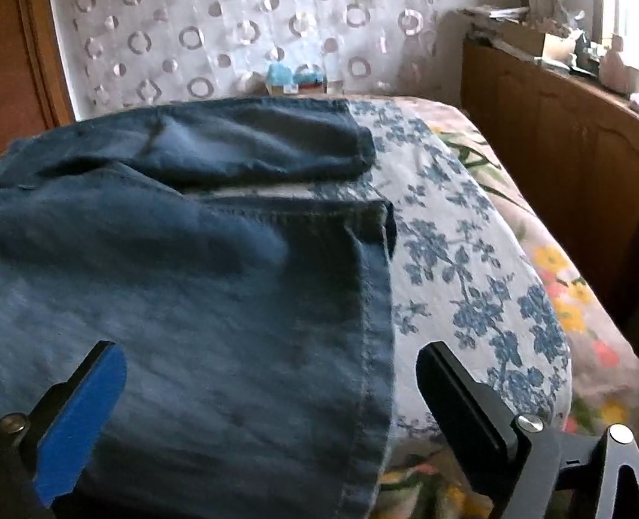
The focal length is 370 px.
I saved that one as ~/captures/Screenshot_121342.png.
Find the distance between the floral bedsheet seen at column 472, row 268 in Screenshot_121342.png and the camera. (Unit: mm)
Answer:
approx. 138 mm
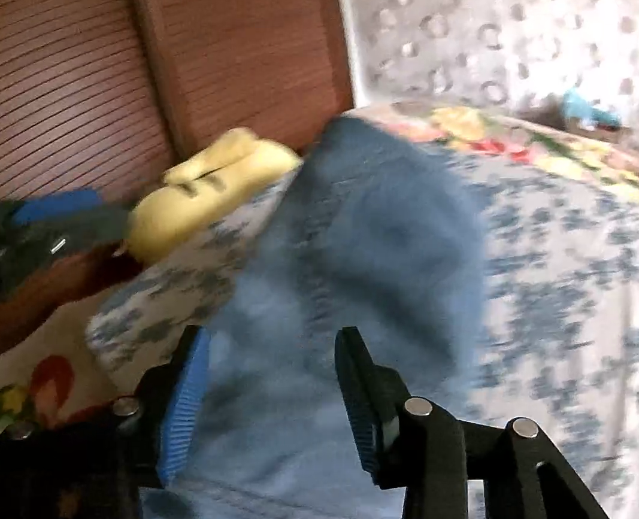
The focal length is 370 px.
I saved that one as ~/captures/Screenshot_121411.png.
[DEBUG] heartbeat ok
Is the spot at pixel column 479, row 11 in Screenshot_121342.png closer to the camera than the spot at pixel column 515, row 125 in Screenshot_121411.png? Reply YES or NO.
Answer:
NO
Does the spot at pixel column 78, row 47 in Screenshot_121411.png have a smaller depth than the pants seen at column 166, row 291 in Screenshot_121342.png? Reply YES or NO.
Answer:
NO
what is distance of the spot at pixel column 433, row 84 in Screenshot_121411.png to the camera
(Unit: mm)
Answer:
approx. 2057 mm
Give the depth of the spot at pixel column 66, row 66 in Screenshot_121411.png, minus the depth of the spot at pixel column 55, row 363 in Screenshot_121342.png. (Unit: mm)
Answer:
449 mm
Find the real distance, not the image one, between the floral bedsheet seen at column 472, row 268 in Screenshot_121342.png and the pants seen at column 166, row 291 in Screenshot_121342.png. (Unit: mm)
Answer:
approx. 107 mm
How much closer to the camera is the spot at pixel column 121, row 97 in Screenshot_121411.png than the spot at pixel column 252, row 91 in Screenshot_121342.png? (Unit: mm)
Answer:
1431 mm
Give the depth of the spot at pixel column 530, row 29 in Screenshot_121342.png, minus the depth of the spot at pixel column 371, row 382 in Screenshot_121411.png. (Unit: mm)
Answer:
1249 mm
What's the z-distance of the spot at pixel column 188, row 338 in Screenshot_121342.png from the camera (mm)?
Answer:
approx. 91 mm
